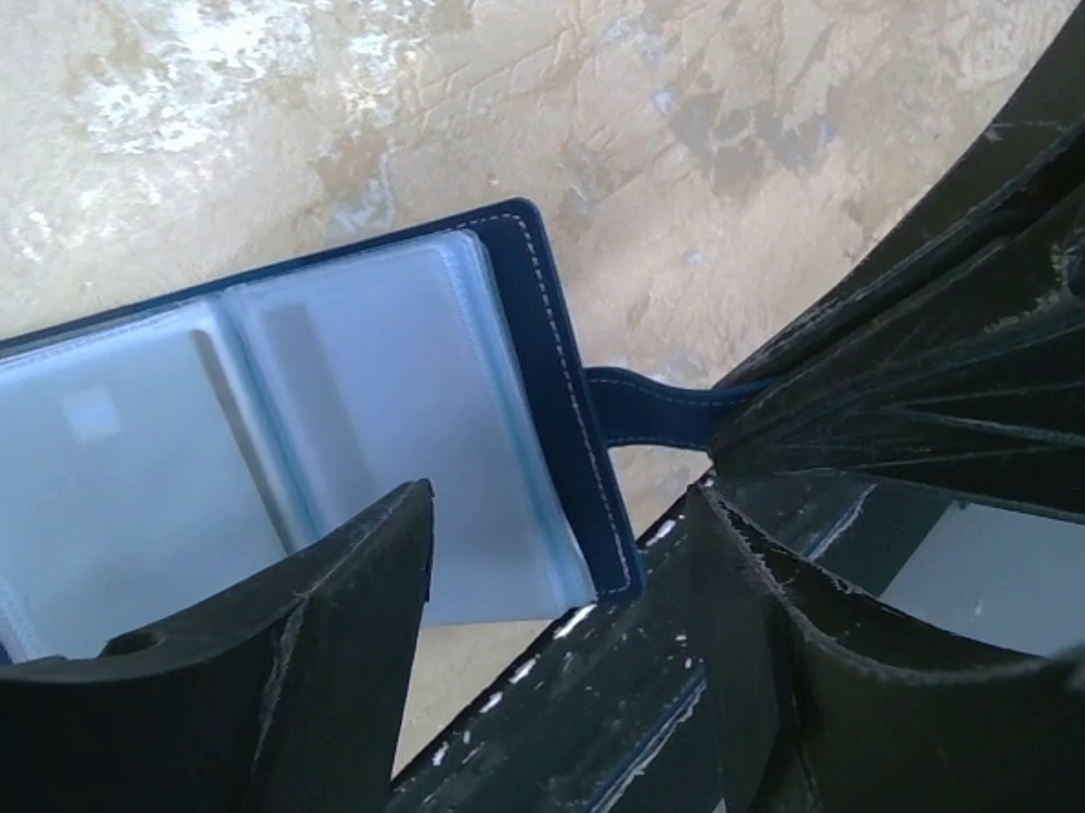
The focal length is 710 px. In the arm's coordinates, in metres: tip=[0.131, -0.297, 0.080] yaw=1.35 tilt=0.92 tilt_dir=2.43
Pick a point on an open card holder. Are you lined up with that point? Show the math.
Open card holder: at (384, 391)
Spot straight below the gripper: (524, 484)
Gap right in the image ≈ -0.025 m
Gap up in the image ≈ 0.021 m
Image right, in the arm's axes = (cos(yaw), sin(yaw)) = (cos(1.35), sin(1.35)) = (0.219, 0.976)
Image up, in the arm's axes = (-sin(yaw), cos(yaw)) = (-0.976, 0.219)
Move = gap right × image right + gap up × image up = -0.025 × (0.219, 0.976) + 0.021 × (-0.976, 0.219) = (-0.026, -0.020) m
Target = tip + move = (0.131, -0.297) + (-0.026, -0.020) = (0.105, -0.317) m
Length of the move = √((-0.026)² + (-0.020)²) = 0.033 m
Lined up (within 0.02 m)? 0.033 ≥ 0.02, so no
